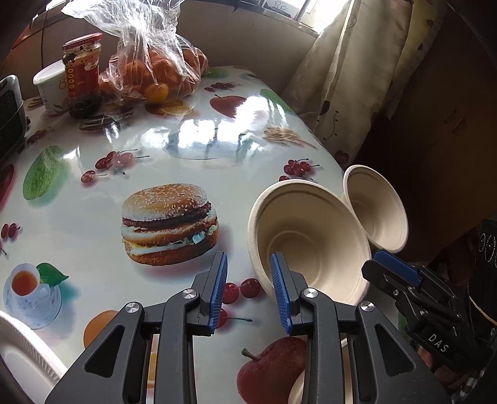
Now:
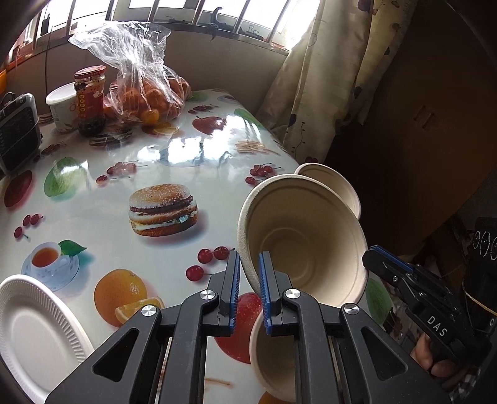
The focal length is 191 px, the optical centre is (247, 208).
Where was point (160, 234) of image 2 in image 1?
[166, 262]
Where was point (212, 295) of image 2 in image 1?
on the gripper
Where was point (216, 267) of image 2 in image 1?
[244, 308]
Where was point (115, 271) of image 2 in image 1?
[107, 312]
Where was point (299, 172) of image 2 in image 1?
[348, 177]
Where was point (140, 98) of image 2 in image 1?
[145, 69]
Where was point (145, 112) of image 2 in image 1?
[150, 87]
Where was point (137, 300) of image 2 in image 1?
hidden
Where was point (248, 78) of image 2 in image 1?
[273, 57]
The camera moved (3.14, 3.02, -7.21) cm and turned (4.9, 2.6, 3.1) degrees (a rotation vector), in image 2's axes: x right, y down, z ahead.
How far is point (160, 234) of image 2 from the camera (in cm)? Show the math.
In image 1: (166, 262)
Lens distortion: too large to triangulate
Depth by eye ≈ 21.1 cm
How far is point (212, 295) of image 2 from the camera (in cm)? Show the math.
In image 1: it moves with the camera, so can't triangulate
Depth by eye ≈ 7.8 cm
